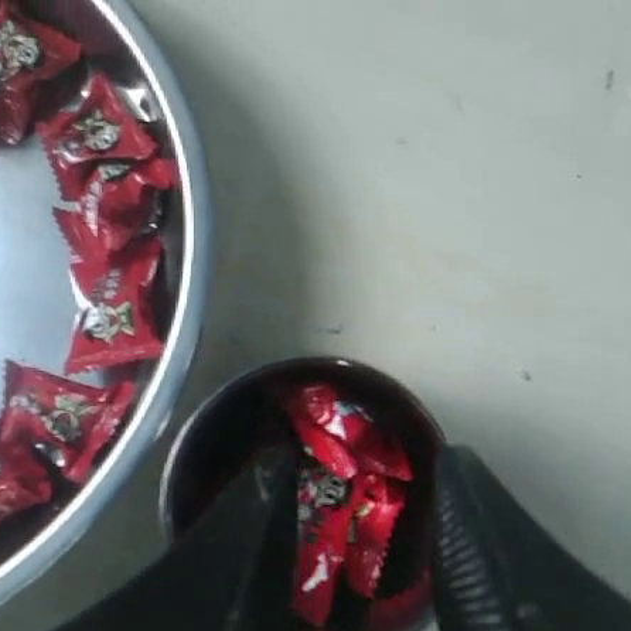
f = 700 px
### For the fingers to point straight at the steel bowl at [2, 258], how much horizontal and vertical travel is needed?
Left 11.8 cm, then up 0.8 cm.

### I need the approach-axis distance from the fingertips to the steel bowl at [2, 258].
11.9 cm.

